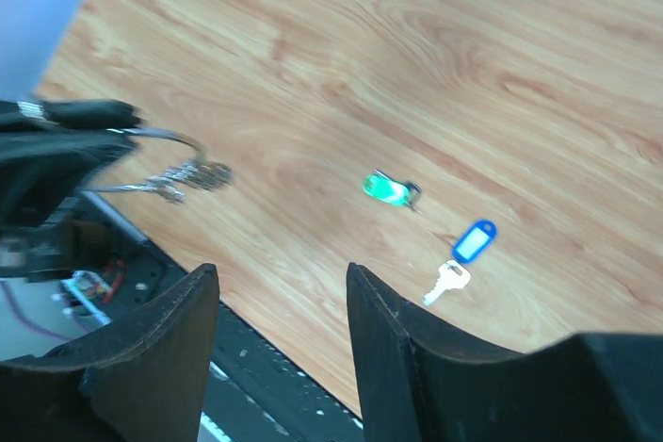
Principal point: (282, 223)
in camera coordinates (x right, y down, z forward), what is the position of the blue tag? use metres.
(0.184, 0.018, 0.388)
